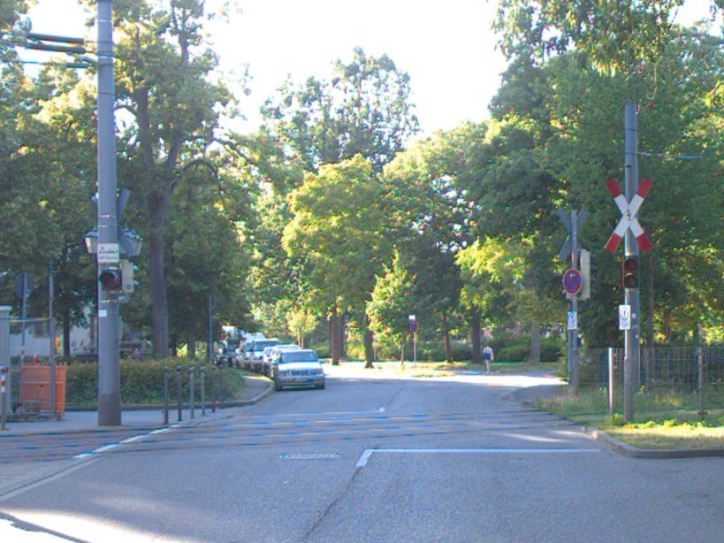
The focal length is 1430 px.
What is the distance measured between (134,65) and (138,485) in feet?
107

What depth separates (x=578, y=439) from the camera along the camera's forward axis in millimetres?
22400

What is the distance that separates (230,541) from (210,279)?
4527cm

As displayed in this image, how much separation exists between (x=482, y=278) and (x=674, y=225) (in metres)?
38.9

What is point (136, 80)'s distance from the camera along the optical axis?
47198 millimetres

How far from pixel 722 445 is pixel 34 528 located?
957cm

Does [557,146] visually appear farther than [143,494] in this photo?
Yes

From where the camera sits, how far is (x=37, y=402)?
101ft

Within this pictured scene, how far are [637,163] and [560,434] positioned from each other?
1557 cm

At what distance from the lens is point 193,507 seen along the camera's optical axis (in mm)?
14146

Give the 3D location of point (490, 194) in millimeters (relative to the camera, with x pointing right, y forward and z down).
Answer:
(3934, 43764, -2268)

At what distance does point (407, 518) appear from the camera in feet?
42.5

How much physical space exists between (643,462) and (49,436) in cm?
1142

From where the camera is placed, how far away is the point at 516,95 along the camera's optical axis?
4496cm

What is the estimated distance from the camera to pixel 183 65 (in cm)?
4775

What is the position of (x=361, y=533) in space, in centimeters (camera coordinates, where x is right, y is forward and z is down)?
(-1, 1208, 211)

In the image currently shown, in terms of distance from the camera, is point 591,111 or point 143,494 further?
point 591,111

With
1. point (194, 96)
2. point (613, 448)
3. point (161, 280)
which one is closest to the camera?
point (613, 448)

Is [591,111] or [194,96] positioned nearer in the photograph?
[591,111]

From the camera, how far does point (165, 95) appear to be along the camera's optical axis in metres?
45.2

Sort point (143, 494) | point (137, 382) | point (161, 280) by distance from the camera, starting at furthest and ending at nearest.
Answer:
point (161, 280)
point (137, 382)
point (143, 494)

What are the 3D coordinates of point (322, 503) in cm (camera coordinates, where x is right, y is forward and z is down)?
(-39, 1416, 219)

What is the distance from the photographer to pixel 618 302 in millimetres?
40467
